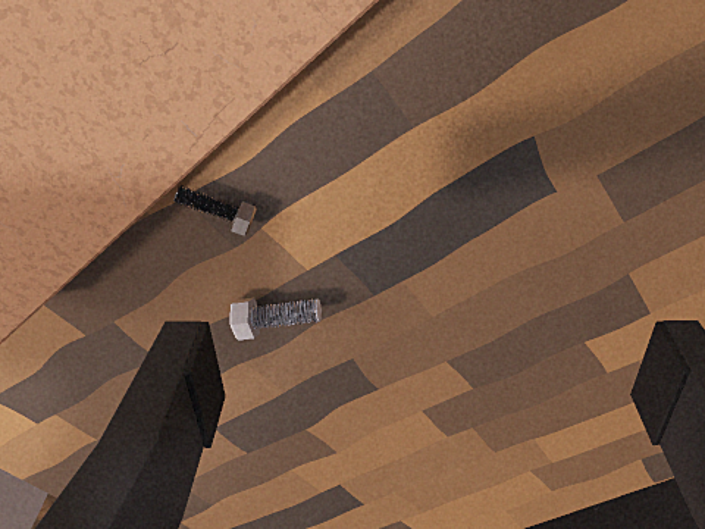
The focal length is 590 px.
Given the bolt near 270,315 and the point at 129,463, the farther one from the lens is the bolt near 270,315.
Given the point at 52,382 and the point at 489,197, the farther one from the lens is the point at 52,382.
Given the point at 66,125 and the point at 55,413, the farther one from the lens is the point at 55,413.
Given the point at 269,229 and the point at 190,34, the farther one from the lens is the point at 269,229.
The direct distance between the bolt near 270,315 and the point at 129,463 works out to 10.6 cm.
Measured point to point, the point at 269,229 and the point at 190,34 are 7.2 cm apart.
